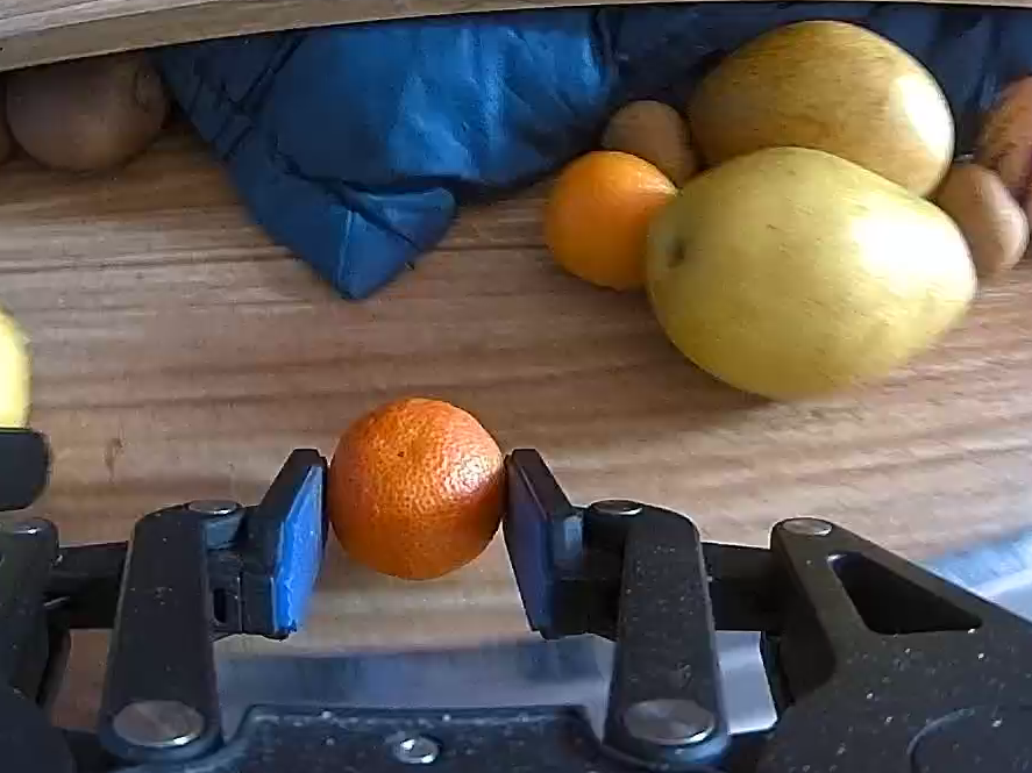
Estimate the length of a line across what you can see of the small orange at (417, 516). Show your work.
Actual size ≈ 2.9 cm
Edges: (417, 398), (417, 581)
Size in pixels = 581 - 398 = 183 px
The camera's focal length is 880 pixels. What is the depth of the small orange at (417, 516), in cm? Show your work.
Depth = focal length × actual size / size in pixels = 880 × 2.9 / 183 = 13.9 cm
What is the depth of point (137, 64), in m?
0.255
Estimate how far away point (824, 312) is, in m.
0.159
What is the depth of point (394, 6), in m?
0.215
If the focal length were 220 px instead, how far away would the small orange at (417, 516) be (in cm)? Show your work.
Depth = focal length × actual size / size in pixels = 220 × 2.9 / 183 = 3.5 cm
